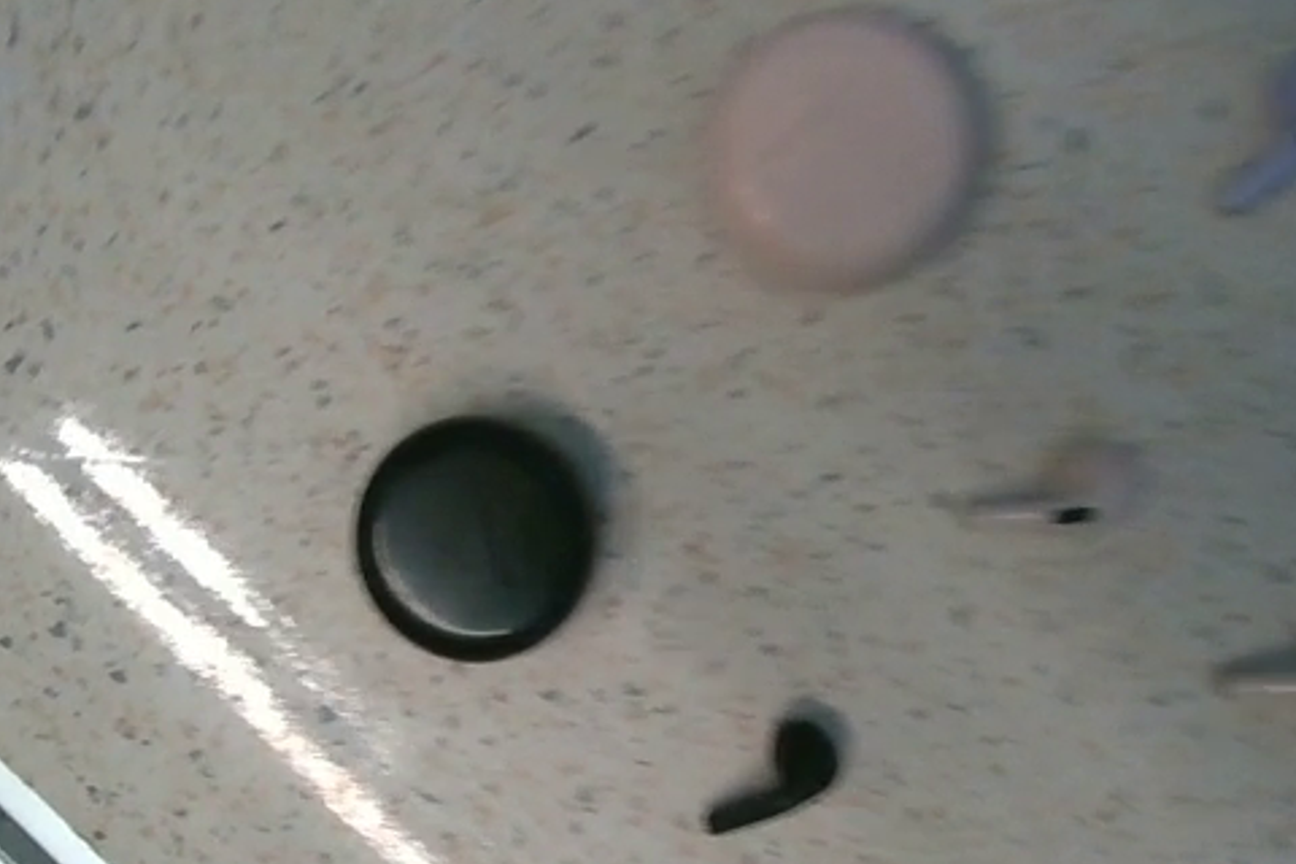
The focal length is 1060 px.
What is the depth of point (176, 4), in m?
0.212
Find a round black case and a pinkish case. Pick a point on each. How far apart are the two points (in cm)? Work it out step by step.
Round black case: pixel (479, 533), depth ≈ 20.7 cm
Pinkish case: pixel (841, 144), depth ≈ 19.1 cm
Difference across the image ≈ 9.7 cm
Depth difference = 20.7 - 19.1 = 1.6 cm
Total distance = √(difference across the image² + depth difference²) = √(9.7² + 1.6²) = 9.8 cm
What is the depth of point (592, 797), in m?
0.230
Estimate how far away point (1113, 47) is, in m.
0.204
